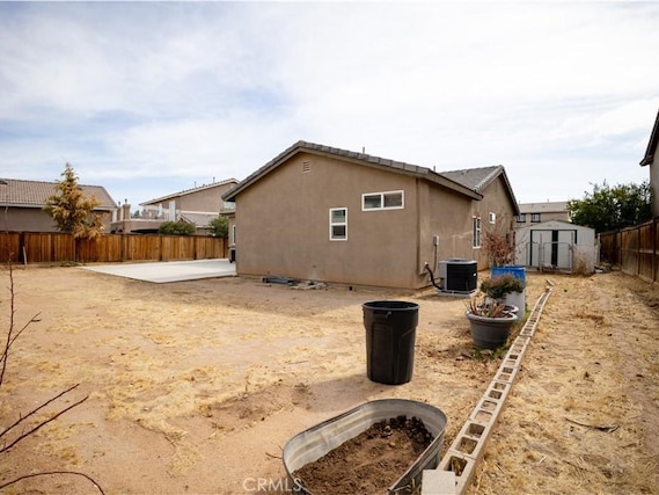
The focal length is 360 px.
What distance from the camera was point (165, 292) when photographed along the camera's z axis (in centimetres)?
1069

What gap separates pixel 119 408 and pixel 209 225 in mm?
28495

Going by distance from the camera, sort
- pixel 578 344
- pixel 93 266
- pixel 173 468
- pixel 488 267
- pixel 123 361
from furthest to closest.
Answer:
pixel 93 266 > pixel 488 267 > pixel 578 344 > pixel 123 361 > pixel 173 468

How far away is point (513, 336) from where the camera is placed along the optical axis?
5.78 m

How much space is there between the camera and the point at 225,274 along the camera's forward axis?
15.2 meters

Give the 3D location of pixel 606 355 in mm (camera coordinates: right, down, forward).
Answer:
(3779, 1472, 5087)

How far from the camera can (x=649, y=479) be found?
2521mm

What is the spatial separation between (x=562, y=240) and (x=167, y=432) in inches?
747

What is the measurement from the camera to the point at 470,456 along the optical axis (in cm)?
249

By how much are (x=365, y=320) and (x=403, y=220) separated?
253 inches

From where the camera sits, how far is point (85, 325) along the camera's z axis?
664 cm

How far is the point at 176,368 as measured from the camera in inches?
178

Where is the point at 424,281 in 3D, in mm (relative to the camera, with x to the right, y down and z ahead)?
(2699, 956, 10457)

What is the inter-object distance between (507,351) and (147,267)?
18668 millimetres

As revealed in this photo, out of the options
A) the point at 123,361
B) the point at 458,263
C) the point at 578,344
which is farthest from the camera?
the point at 458,263

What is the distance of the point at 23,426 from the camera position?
3088 millimetres

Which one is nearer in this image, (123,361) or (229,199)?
(123,361)

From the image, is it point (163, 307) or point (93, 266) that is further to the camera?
point (93, 266)

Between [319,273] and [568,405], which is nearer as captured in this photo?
[568,405]

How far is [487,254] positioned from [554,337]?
10.4 m

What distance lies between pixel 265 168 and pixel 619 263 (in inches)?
696

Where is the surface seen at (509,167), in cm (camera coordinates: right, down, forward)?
(968, -433, 1994)

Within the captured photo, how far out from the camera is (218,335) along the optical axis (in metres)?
6.05
